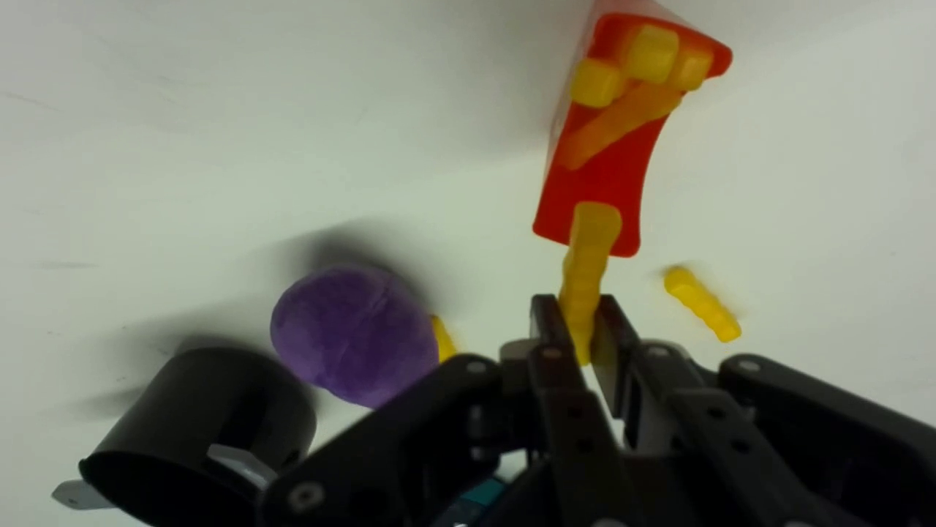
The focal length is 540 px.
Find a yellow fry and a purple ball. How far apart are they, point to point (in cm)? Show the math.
Yellow fry: at (590, 245), depth ≈ 15.1 cm
Purple ball: at (355, 332), depth ≈ 25.1 cm
Difference in the image plane ≈ 9.5 cm
Depth difference = 25.1 − 15.1 = 10.0 cm
Total distance = √(difference in the image plane² + depth difference²) = √(9.5² + 10.0²) = 13.8 cm
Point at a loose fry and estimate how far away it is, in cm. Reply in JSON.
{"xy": [701, 304], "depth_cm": 27.3}
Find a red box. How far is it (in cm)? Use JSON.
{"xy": [613, 176], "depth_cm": 18.8}
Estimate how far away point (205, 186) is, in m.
0.269
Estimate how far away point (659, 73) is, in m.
0.139
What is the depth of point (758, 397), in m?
0.113
